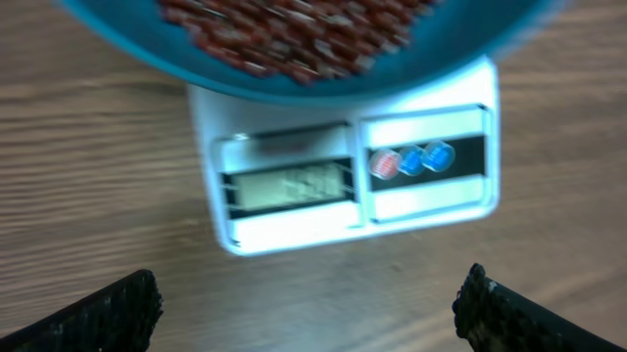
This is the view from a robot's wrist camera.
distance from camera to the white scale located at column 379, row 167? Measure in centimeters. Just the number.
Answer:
16.6
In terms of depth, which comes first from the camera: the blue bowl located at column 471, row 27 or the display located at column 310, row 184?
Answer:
blue bowl
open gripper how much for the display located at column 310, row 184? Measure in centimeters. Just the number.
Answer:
1.9
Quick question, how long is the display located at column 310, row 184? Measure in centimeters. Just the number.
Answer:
5.5
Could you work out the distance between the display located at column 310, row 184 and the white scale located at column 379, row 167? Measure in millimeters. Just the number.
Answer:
37
